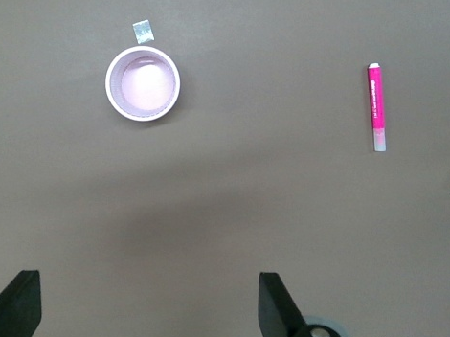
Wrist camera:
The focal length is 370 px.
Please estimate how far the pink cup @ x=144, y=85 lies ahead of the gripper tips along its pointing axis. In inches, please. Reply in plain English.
For the fingertips to be even with the pink cup @ x=144, y=85, the arm must advance 15.1 inches.
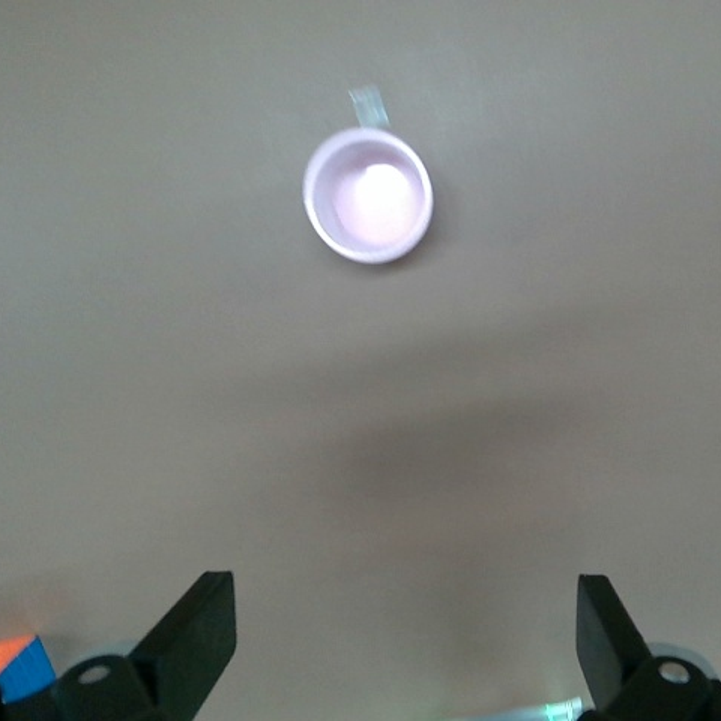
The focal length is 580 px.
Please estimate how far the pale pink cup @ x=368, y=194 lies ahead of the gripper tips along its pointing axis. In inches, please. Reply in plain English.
For the fingertips to be even with the pale pink cup @ x=368, y=194, the arm must advance 13.8 inches.
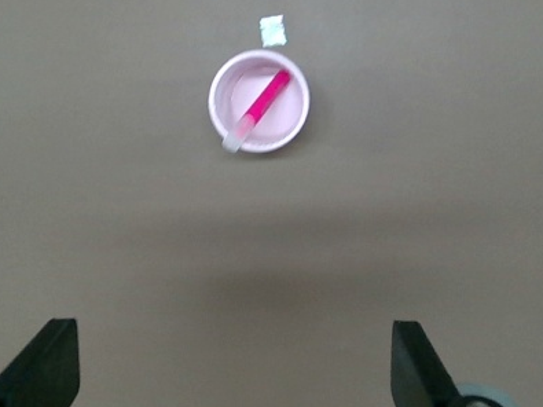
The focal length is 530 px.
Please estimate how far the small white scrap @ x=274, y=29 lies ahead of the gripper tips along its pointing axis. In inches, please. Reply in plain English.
For the fingertips to be even with the small white scrap @ x=274, y=29, the arm must advance 16.4 inches.
